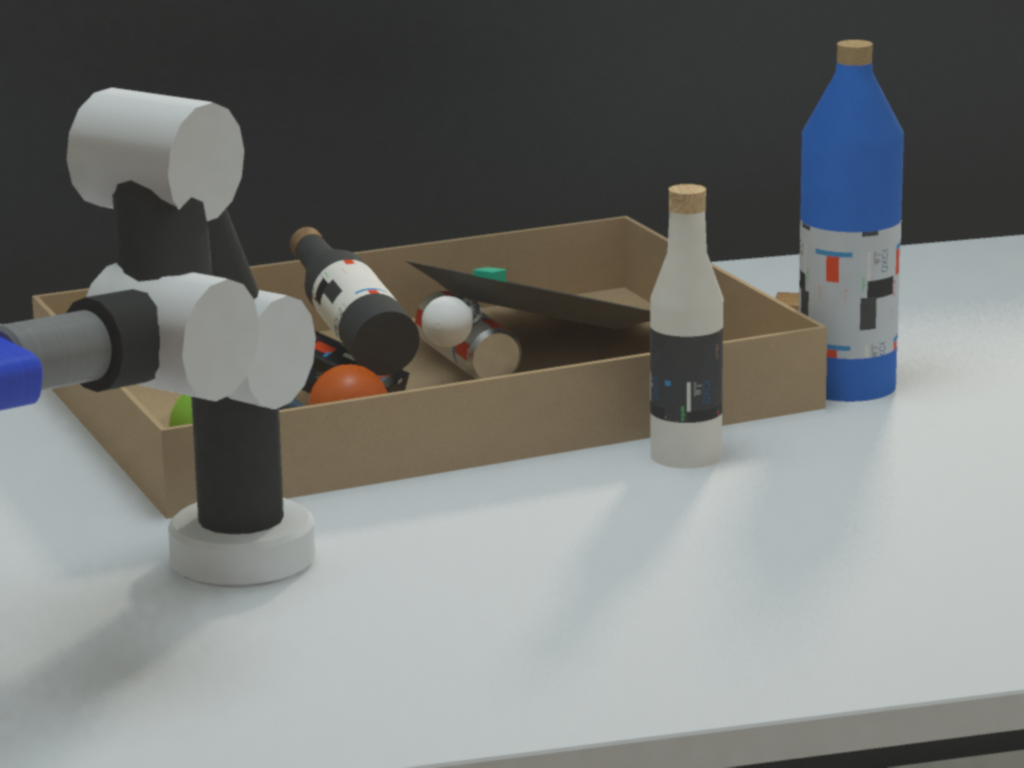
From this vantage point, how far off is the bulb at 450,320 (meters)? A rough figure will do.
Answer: 2.5 meters
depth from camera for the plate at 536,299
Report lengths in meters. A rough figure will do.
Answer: 2.5 meters
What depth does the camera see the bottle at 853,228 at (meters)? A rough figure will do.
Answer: 2.5 meters
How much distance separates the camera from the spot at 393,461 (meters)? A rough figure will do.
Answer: 2.3 meters
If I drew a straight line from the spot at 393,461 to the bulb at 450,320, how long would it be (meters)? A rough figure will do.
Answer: 0.2 meters
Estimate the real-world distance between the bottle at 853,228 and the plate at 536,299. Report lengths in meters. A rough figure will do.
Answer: 0.3 meters
